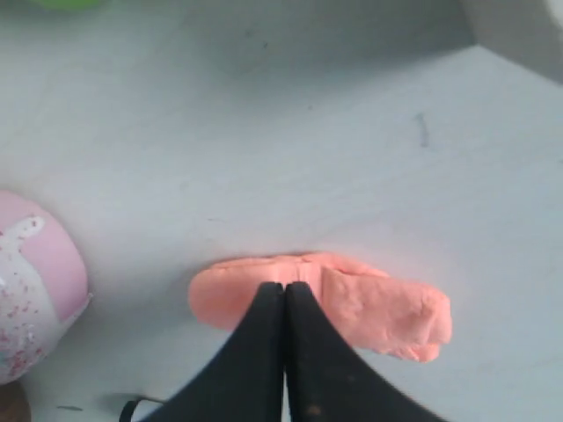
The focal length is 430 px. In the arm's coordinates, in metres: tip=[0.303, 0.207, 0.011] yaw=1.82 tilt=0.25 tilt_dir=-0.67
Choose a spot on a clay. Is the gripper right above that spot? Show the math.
Clay: pixel (379, 309)
Where the gripper would land: (295, 276)
Offset right in the picture: about 0.025 m
Offset up in the picture: about -0.002 m
Picture right, in the arm's axes = (cos(yaw), sin(yaw)) = (cos(1.82), sin(1.82)) = (-0.247, 0.969)
Picture up, in the arm's axes = (-sin(yaw), cos(yaw)) = (-0.969, -0.247)
Move = offset right * picture right + offset up * picture up = 0.025 * (-0.247, 0.969) + (-0.002) * (-0.969, -0.247) = (-0.004, 0.025) m
New position = tip + move = (0.303, 0.207) + (-0.004, 0.025) = (0.299, 0.232) m
Distance to move = sqrt((-0.004)^2 + 0.025^2) = 0.025 m
Lined up (within 0.02 m)? 0.025 >= 0.02, so no
